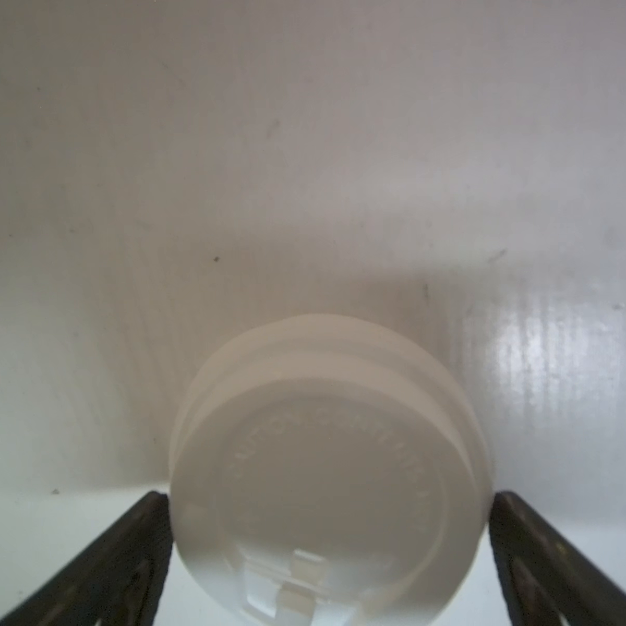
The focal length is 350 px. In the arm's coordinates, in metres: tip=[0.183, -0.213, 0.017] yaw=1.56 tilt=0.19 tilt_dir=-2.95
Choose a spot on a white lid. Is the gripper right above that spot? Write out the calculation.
White lid: at (348, 544)
Where the gripper would land: (332, 510)
Gap right in the picture: about 0.004 m
Gap up in the picture: about 0.006 m (as if seen from straight overhead; perspective puts the point's pixel below the landing spot)
Picture right, in the arm's axes = (cos(yaw), sin(yaw)) = (cos(1.56), sin(1.56)) = (0.011, 1.000)
Picture up, in the arm's axes = (-sin(yaw), cos(yaw)) = (-1.000, 0.011)
Move = gap right * picture right + gap up * picture up = 0.004 * (0.011, 1.000) + 0.006 * (-1.000, 0.011) = (-0.006, 0.004) m
Target = tip + move = (0.183, -0.213) + (-0.006, 0.004) = (0.177, -0.209) m
Distance to move = sqrt((-0.006)^2 + 0.004^2) = 0.007 m
Lined up (within 0.02 m)? 0.007 < 0.02, so yes
